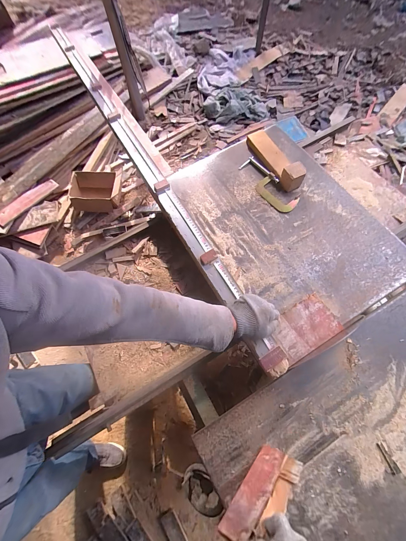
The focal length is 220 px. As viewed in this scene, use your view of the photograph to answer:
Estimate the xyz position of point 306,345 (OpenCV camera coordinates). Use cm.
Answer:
(26.5, 19.4, 57.8)

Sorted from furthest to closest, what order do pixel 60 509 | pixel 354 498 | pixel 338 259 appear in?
pixel 60 509
pixel 338 259
pixel 354 498

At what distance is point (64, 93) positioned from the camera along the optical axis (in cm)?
156.7

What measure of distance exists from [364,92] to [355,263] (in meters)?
2.348

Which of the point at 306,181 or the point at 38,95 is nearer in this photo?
the point at 306,181

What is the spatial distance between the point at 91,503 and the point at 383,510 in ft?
3.975

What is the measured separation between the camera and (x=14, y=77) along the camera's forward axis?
5.077ft

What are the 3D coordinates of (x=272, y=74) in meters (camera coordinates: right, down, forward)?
(0.671, -1.887, 2.157)

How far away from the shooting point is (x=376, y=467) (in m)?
0.498

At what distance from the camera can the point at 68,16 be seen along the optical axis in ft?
5.694

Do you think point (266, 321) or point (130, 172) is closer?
point (266, 321)

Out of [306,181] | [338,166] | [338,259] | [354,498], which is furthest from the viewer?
[338,166]

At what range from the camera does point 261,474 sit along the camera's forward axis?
453mm

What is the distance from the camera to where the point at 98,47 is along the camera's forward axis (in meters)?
1.570

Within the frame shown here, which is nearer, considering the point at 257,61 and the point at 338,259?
the point at 338,259

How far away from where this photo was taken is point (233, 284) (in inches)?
23.65

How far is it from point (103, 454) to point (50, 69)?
242.8 centimetres

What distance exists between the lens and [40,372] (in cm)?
55.8

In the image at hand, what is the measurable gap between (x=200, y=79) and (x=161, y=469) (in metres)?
2.736

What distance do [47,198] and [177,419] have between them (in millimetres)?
1624

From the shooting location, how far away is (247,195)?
2.543ft

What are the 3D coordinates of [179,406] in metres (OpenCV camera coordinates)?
(-0.120, 0.699, 1.158)

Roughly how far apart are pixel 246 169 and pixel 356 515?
96.1 centimetres
